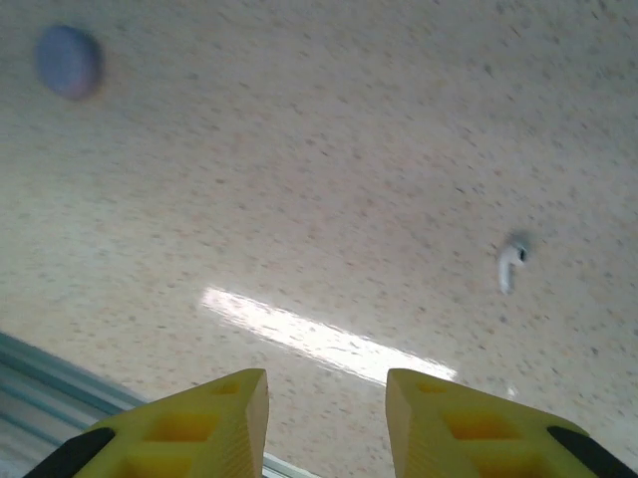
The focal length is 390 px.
Query: Please tell me the depth of the pale purple round case as seen from the camera. Answer in a sentence.
Result: The pale purple round case sits about 10.8 in away.
Query: How wide is the pale purple round case, for grasping purposes? Tell me briefly.
Result: About 1.9 in.
